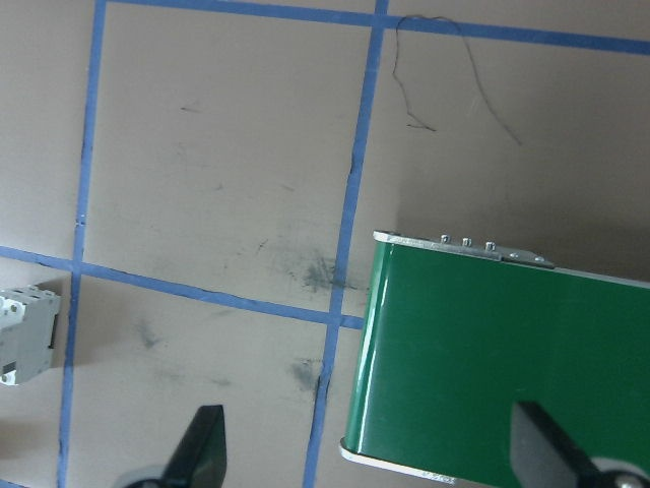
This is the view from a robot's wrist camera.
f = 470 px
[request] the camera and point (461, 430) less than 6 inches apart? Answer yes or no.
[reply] No
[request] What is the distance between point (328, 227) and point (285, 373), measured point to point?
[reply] ~5.2 inches
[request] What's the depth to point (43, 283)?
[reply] ~17.3 inches
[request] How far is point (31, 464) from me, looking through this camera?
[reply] ~18.2 inches
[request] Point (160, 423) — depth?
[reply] ~17.1 inches
